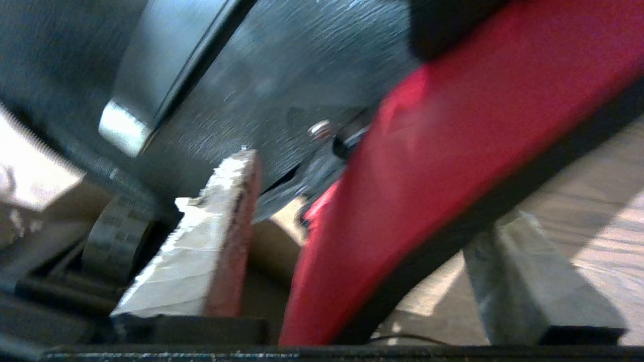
Q: Depth estimate for the spot at (79, 305), please. Measure in millimeters.
A: about 273 millimetres
Q: Camera-to-spot at (274, 248) range in millimeters?
A: about 445 millimetres
Q: Give me the range from the camera to the spot at (296, 235). Measure in millimeters.
A: about 421 millimetres
Q: how far away is the spot at (99, 287) from the camera in this shot
Measure in millimeters.
A: about 295 millimetres
Q: At what distance from the camera does the spot at (146, 225) appear in millimeters?
A: about 328 millimetres
Q: What depth would a depth sensor at the camera report for the spot at (460, 296) in millimeters?
A: about 443 millimetres
Q: Camera distance of the spot at (81, 300) in millimeters?
A: about 274 millimetres
